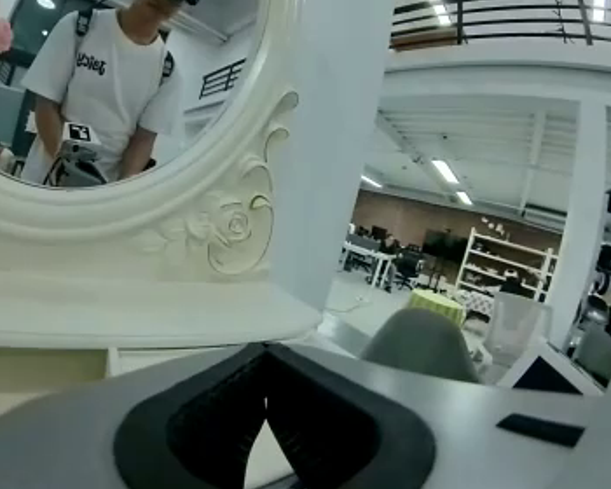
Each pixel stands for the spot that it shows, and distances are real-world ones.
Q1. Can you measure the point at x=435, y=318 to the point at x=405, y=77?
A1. approx. 2.42 meters

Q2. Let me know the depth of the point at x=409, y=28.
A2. approx. 2.40 meters

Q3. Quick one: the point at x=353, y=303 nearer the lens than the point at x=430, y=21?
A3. no

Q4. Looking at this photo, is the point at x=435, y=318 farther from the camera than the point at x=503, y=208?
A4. no

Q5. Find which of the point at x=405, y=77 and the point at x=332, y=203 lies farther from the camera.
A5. the point at x=405, y=77

